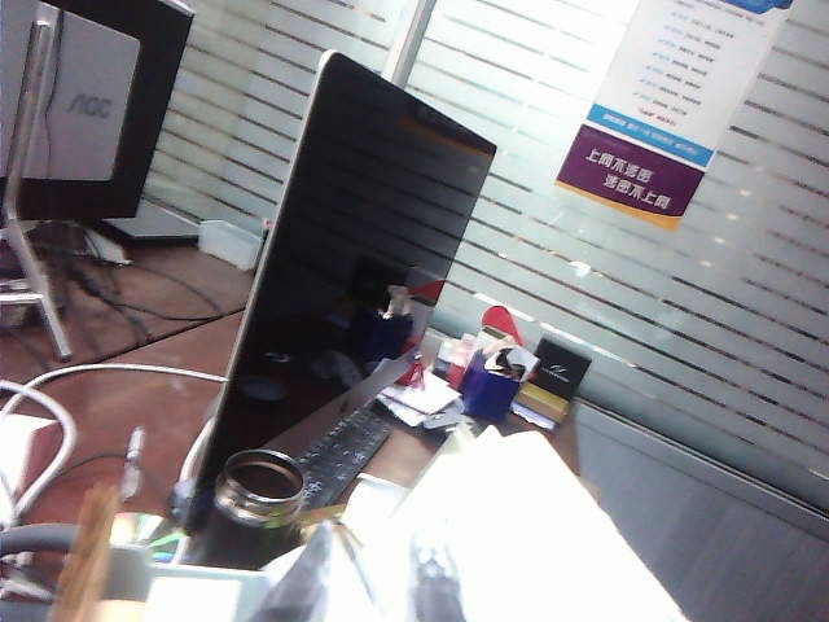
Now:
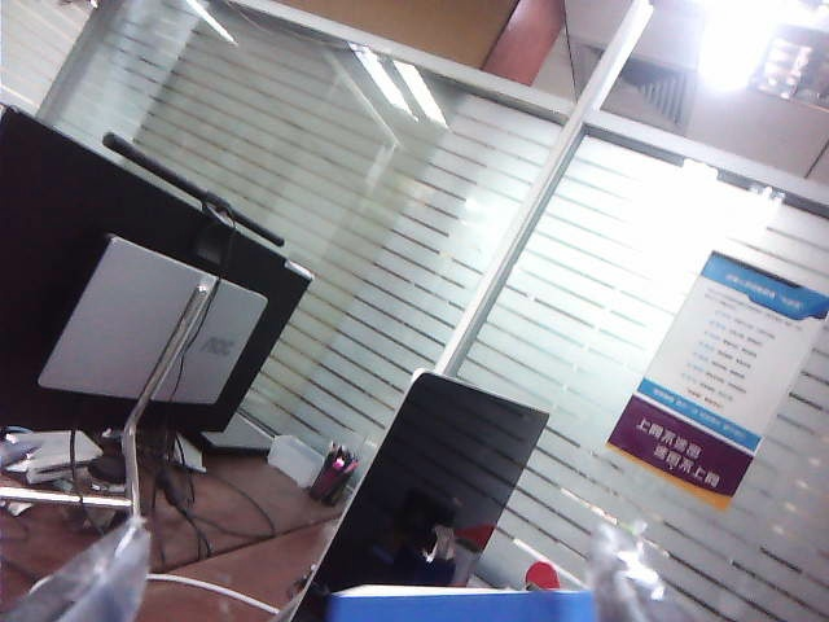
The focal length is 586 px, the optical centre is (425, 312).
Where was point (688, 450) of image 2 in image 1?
[638, 175]
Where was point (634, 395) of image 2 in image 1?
[583, 125]
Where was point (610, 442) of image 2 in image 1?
[559, 179]
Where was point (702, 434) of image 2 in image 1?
[654, 157]
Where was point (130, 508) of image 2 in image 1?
[38, 302]
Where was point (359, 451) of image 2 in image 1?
hidden
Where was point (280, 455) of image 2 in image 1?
[211, 241]
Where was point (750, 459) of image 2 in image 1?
[701, 175]
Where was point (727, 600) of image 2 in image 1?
[672, 314]
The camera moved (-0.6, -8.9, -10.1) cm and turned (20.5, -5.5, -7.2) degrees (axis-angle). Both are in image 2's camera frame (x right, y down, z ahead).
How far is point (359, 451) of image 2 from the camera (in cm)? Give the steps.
Same point in image 1: hidden, so can't triangulate
Depth by eye: about 174.7 cm
